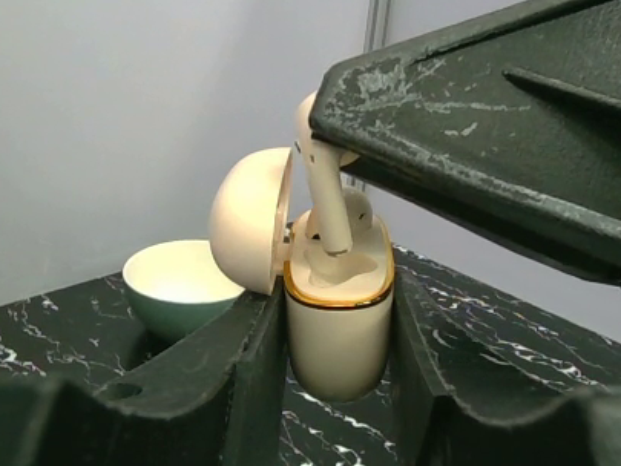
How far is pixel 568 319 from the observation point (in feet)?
2.79

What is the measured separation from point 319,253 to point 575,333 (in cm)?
75.7

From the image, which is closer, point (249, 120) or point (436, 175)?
point (436, 175)

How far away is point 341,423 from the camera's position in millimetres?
586

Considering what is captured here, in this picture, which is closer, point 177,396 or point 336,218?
point 177,396

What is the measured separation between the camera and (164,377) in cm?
8.2

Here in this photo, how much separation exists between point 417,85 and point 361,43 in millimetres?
953

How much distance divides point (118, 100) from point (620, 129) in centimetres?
70.9

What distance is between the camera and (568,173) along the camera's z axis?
0.11m

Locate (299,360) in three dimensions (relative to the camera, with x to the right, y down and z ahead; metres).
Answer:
(-0.002, 0.026, 0.121)

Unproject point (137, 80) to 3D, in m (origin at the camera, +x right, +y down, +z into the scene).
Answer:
(-0.214, -0.189, 0.744)

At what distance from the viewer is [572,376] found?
2.258ft

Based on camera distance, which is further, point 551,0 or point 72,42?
point 72,42

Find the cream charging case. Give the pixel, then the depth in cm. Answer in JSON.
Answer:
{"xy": [339, 341], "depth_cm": 11.5}

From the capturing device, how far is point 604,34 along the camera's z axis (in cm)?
10.6

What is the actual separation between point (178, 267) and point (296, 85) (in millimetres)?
367

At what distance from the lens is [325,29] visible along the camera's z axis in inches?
36.90

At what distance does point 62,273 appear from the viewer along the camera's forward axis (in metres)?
0.77
